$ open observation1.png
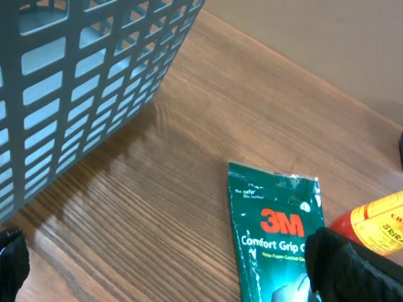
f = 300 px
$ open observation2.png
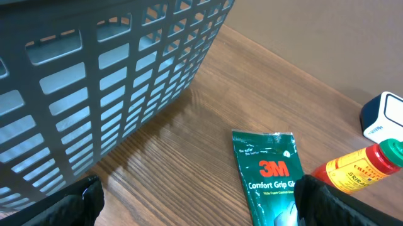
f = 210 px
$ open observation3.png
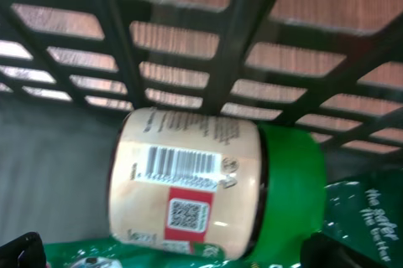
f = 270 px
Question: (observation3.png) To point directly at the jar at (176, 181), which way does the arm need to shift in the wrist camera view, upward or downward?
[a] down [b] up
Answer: b

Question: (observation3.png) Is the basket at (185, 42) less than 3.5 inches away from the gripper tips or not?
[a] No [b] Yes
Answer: b

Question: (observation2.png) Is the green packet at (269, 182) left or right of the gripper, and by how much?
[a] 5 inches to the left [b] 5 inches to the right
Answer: b

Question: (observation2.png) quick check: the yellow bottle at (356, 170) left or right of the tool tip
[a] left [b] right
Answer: b

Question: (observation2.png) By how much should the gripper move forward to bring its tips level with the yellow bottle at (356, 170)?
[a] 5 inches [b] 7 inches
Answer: b

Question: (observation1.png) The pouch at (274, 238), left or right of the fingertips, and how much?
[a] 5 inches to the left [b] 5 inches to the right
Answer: b

